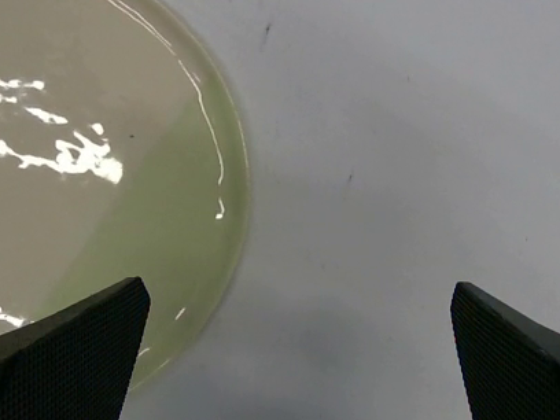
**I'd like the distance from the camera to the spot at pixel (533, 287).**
I'd estimate 304 millimeters.

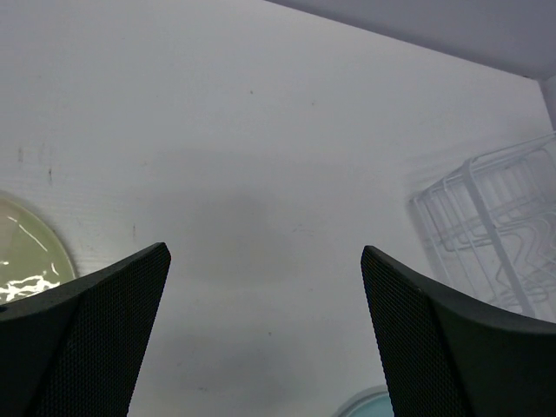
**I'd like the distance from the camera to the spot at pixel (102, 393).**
I'd estimate 96 millimeters.

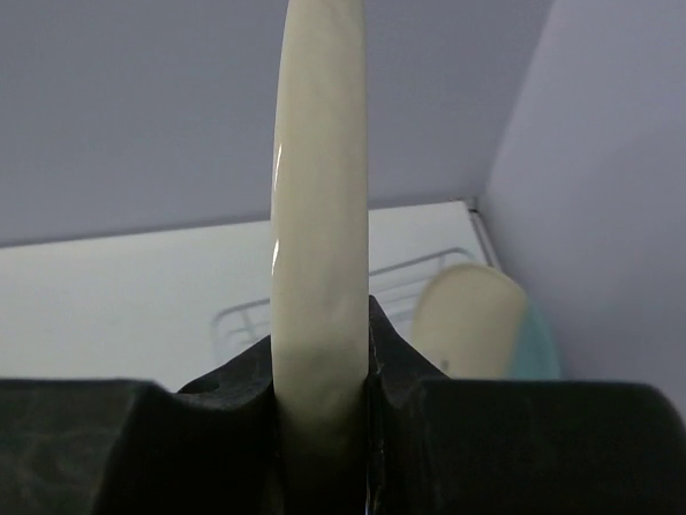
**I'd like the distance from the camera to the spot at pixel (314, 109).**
I'd estimate 84 millimeters.

